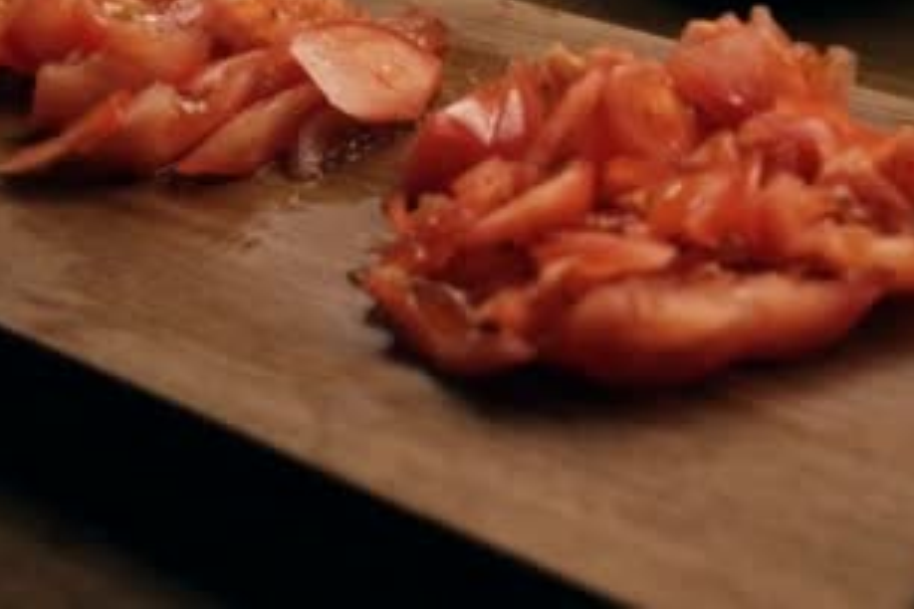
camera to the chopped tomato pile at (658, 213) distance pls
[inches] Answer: Close to 30.9 inches.
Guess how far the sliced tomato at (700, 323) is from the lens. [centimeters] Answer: The camera is 74.9 centimeters from the sliced tomato at (700, 323).
